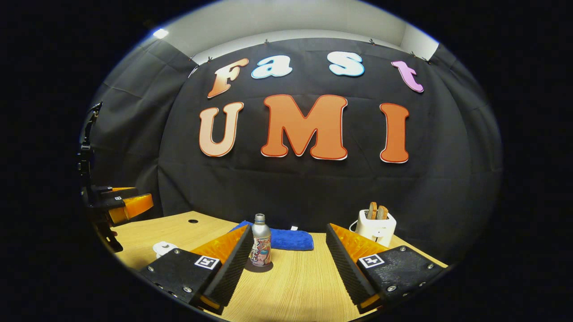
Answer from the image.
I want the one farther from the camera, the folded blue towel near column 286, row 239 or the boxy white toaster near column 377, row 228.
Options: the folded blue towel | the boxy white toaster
the folded blue towel
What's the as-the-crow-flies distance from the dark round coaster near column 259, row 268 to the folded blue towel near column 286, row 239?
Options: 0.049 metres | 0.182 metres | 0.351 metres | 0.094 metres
0.182 metres
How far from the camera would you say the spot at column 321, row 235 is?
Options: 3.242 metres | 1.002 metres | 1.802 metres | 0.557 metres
0.557 metres
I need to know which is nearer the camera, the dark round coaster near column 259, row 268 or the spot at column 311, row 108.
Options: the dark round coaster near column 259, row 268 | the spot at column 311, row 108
the dark round coaster near column 259, row 268
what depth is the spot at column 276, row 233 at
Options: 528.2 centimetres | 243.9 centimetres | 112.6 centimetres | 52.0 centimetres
52.0 centimetres
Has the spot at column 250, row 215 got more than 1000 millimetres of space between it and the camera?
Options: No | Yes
No
